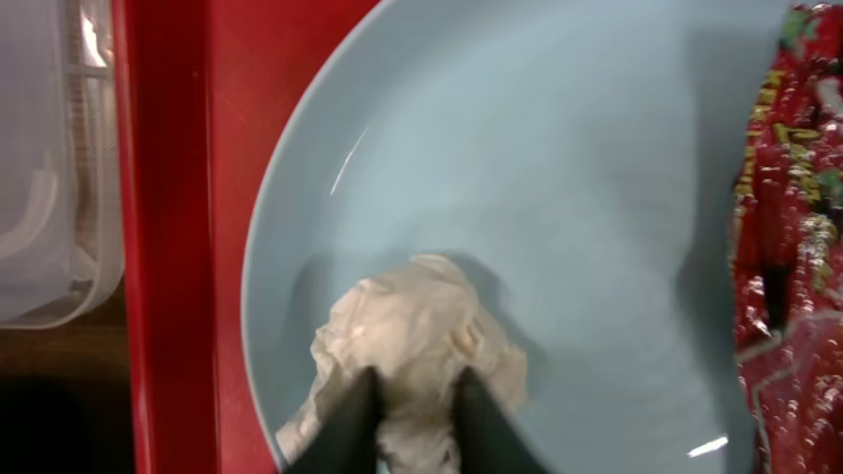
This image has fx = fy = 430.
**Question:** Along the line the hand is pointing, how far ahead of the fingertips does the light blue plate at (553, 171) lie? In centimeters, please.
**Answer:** Something like 3.6 cm.

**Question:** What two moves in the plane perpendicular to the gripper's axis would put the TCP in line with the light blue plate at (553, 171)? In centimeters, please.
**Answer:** Move 3.5 cm to the right and 3.9 cm up.

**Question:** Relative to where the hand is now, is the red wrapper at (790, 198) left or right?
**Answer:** Hmm, right.

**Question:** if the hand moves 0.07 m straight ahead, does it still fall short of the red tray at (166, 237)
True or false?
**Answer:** false

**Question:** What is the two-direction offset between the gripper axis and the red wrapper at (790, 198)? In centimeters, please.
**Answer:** To line the gripper up with the red wrapper at (790, 198) in its own frame, it should move 8.2 cm to the right and 3.9 cm up.

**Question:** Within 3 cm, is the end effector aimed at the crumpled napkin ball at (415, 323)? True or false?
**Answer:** true

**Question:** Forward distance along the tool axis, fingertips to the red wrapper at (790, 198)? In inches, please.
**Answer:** 0.7 in from the fingertips.

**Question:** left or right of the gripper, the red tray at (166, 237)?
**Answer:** Left, as far as I can tell.

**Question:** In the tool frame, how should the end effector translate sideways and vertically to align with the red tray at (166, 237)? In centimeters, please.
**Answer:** In the gripper's own frame, pointing the fingers straight at the red tray at (166, 237) calls for a shift of 6.7 cm to the left and 2.3 cm up.

